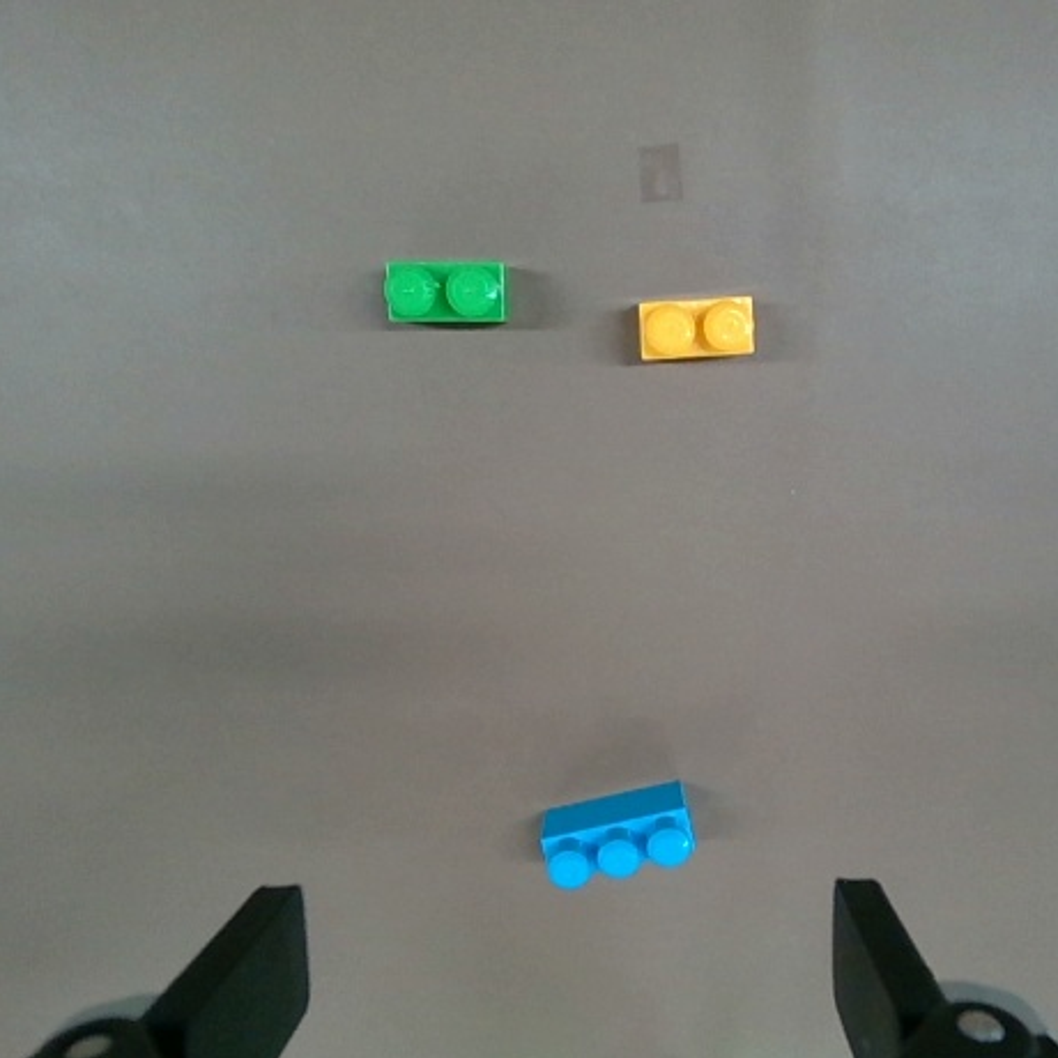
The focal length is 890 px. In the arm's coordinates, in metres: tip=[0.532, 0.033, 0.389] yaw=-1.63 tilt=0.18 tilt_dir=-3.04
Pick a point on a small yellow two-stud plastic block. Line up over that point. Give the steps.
Small yellow two-stud plastic block: at (677, 327)
Going straight down, the gripper lands at: (593, 494)
Gap right in the picture ~ 0.049 m
Gap up in the picture ~ 0.098 m
Picture right, in the arm's axes = (cos(yaw), sin(yaw)) = (cos(-1.63), sin(-1.63)) = (-0.059, -0.998)
Picture up, in the arm's axes = (-sin(yaw), cos(yaw)) = (0.998, -0.059)
Move = gap right * picture right + gap up * picture up = 0.049 * (-0.059, -0.998) + 0.098 * (0.998, -0.059) = (0.095, -0.055) m
Target = tip + move = (0.532, 0.033) + (0.095, -0.055) = (0.627, -0.022) m
Length of the move = sqrt(0.095**2 + (-0.055)**2) = 0.110 m
Lined up already (within 0.02 m)? 0.110 >= 0.02, so no
